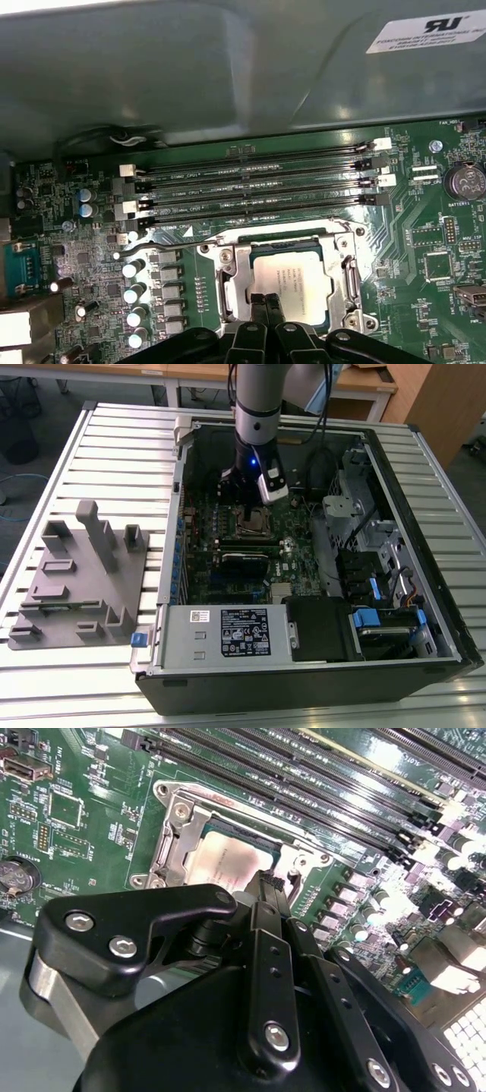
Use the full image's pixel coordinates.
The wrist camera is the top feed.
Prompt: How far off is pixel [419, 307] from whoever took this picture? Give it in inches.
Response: 7.1 inches

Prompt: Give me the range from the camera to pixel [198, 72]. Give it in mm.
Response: 95 millimetres

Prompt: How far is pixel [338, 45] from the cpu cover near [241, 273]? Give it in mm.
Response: 131 millimetres

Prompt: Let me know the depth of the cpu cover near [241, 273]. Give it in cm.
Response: 17.3 centimetres

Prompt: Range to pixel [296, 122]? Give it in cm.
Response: 16.4 centimetres

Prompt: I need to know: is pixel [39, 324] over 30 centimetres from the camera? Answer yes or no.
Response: no

